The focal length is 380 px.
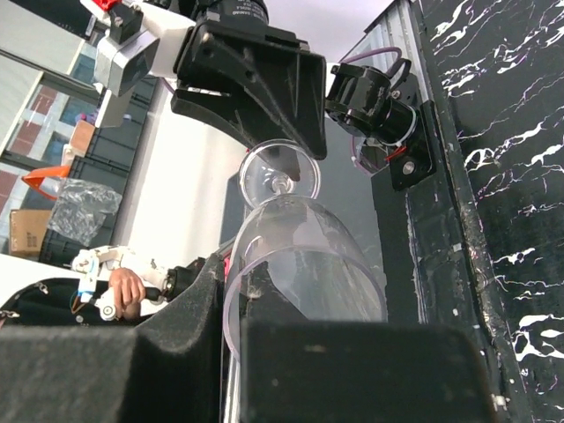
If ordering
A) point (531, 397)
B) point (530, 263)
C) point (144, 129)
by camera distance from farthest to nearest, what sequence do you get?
1. point (144, 129)
2. point (530, 263)
3. point (531, 397)

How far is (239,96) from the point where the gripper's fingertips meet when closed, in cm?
20.4

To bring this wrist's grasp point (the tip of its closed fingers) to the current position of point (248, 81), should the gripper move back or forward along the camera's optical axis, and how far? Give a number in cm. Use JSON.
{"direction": "forward", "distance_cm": 11.7}

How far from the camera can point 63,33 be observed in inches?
113.61

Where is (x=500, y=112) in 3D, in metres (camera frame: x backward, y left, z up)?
(-0.472, -0.261, 0.118)

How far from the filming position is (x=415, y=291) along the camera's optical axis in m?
0.492

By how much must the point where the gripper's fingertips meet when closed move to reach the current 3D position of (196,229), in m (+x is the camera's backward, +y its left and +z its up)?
(-2.180, 0.509, -0.092)

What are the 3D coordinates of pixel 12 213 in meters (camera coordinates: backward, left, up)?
(-2.084, 1.550, -0.012)

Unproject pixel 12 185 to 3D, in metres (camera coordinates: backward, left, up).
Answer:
(-2.302, 1.710, 0.166)

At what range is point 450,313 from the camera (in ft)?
1.458

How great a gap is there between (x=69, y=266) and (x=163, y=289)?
1289 millimetres

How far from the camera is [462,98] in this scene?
0.529 meters

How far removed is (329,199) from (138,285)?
0.622 metres

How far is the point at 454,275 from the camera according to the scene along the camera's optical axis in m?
0.458

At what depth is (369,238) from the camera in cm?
59.3

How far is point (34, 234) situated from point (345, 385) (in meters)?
2.487

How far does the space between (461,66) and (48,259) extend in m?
2.210

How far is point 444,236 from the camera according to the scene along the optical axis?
48.6cm

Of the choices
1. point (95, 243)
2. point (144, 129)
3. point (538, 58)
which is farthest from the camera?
point (144, 129)

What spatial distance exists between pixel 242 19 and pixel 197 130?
96.81 inches

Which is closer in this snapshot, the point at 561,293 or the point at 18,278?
the point at 561,293

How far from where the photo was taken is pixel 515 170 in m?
0.433

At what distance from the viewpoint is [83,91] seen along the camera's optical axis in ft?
9.149

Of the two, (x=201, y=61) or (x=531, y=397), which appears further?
(x=531, y=397)

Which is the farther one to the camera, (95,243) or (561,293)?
(95,243)

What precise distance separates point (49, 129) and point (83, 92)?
415 millimetres

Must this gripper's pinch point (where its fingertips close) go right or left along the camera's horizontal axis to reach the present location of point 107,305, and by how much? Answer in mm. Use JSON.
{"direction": "left", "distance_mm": 445}
